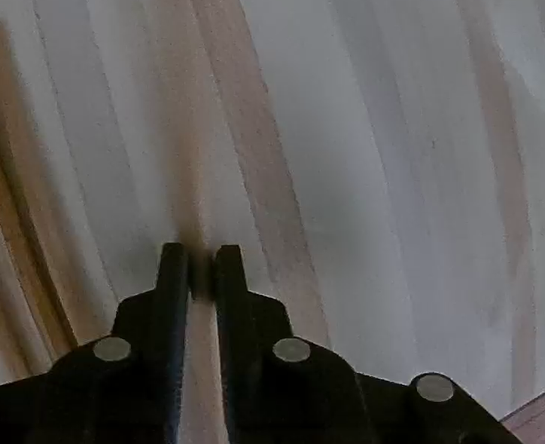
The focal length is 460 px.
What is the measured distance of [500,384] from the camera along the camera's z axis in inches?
5.55

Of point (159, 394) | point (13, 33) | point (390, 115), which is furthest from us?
point (390, 115)

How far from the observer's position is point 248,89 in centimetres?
11.0

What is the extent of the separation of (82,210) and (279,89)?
0.187 ft

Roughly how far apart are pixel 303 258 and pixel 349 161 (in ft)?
0.089

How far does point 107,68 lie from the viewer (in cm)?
10.3

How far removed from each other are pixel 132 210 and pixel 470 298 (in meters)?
0.100

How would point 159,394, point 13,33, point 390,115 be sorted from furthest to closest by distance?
point 390,115 > point 13,33 > point 159,394

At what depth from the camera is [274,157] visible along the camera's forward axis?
0.373ft

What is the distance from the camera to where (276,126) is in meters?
0.112

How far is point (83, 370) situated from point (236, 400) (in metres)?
0.026

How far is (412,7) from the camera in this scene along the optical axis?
11.4cm

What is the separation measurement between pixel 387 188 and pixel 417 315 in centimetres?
3.8

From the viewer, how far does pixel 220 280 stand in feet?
0.341

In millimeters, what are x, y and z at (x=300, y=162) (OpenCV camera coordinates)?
(7, -15, 115)

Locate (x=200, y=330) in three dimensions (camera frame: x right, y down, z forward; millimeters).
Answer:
(-18, 29, 119)

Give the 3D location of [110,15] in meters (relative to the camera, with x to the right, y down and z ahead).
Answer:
(-0.039, -0.050, 0.100)

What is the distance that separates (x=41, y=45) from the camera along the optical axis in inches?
3.87

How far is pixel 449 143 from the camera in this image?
0.122 m

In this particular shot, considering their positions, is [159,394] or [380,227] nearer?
[159,394]

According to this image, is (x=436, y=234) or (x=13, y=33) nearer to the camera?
(x=13, y=33)

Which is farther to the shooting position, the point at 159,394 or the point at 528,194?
the point at 528,194
